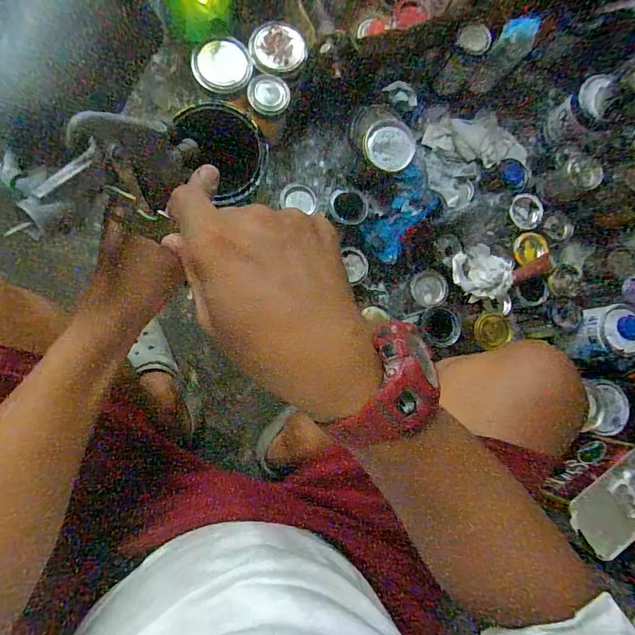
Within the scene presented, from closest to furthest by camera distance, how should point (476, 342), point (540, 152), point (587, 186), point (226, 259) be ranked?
point (226, 259), point (476, 342), point (587, 186), point (540, 152)

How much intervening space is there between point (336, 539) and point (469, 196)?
734mm

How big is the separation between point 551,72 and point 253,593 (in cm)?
107.6

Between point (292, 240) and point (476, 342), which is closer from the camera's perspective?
point (292, 240)

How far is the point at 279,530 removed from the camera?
41.0cm

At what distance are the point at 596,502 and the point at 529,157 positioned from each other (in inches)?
28.13

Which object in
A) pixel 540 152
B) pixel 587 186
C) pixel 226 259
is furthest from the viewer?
pixel 540 152

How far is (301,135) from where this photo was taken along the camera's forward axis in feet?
2.763

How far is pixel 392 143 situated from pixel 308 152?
0.188m

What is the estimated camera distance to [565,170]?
2.797 feet

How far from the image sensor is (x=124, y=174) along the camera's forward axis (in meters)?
0.270

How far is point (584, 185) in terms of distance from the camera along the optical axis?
0.826m

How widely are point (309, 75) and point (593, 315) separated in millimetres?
704

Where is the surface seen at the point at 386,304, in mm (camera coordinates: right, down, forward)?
(141, -27, 866)

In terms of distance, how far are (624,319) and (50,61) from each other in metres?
0.919

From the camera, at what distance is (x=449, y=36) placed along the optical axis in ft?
2.693

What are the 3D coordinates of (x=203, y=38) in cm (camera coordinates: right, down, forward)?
(-19.9, -48.8, 73.9)

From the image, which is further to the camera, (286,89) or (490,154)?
(490,154)

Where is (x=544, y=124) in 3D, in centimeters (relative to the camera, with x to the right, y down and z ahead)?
(49.9, -42.4, 92.6)

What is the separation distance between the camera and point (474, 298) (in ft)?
2.650

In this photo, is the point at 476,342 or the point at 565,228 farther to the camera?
the point at 565,228

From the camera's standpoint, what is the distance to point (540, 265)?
843 mm

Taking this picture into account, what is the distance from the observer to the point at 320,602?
318 mm
